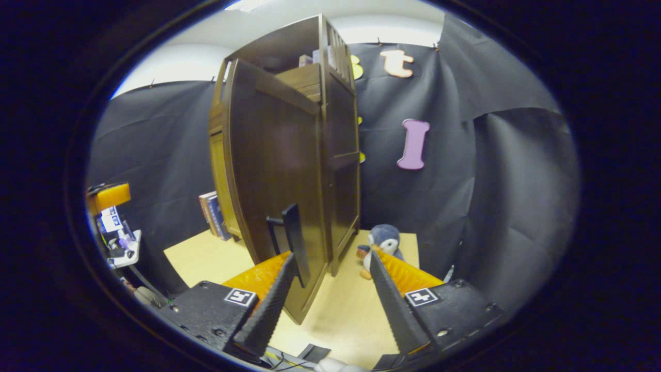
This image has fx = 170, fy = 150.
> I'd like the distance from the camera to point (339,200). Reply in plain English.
From the viewpoint of this photo, point (339,200) is 49.1 cm away.
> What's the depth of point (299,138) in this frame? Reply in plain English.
Seen from the camera, point (299,138) lies at a depth of 26.6 cm.
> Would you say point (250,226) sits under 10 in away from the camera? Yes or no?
yes
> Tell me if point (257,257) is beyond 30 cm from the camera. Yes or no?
no
